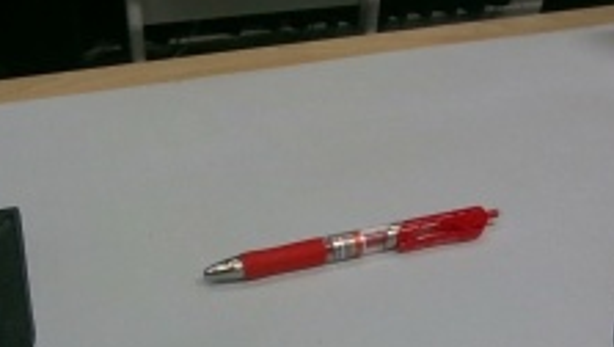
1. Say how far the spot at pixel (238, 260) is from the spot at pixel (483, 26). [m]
Somewhere around 0.492 metres.
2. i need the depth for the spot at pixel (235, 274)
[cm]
It's 25.7 centimetres away.
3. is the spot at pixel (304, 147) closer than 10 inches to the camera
No
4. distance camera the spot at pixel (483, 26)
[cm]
The spot at pixel (483, 26) sits about 65.7 centimetres away.
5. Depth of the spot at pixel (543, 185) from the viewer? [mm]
Roughly 341 millimetres from the viewpoint.
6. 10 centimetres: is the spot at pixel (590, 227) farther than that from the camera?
Yes
